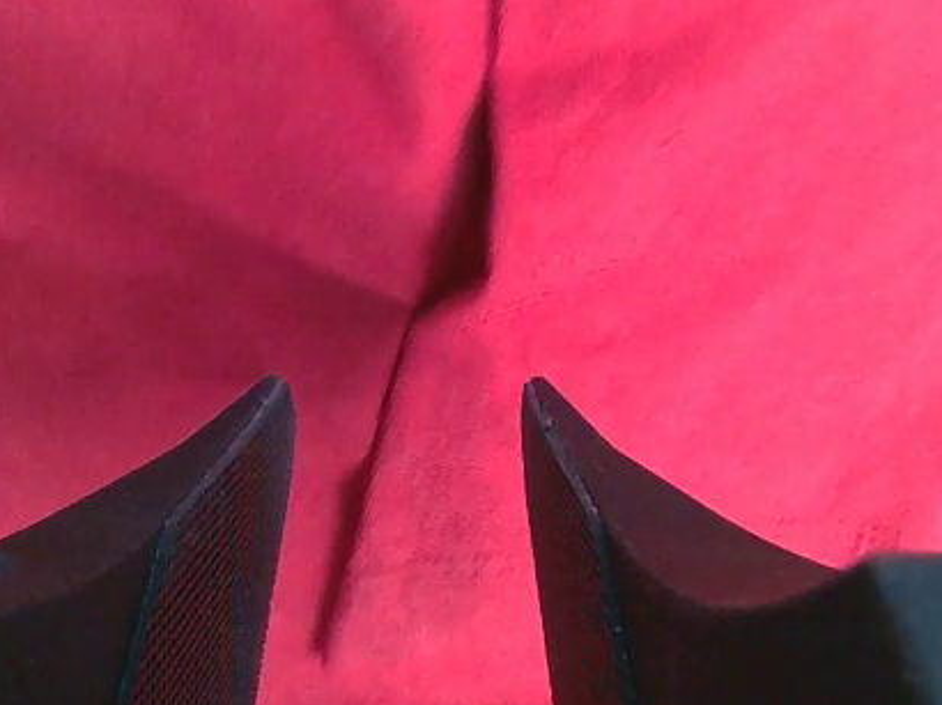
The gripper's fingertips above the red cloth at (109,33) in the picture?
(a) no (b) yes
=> (a)
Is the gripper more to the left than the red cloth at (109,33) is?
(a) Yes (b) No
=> (b)
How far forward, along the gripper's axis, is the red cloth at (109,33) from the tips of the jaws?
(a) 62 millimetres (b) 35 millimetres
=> (b)
